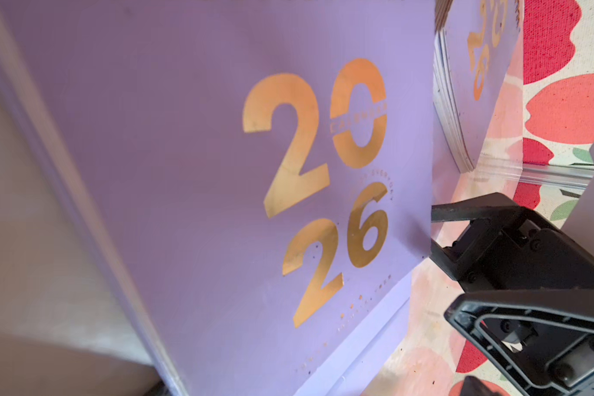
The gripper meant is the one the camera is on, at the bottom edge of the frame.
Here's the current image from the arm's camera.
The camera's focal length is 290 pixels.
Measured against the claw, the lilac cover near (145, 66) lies left.
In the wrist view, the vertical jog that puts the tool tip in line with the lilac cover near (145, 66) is 8.8 cm up.
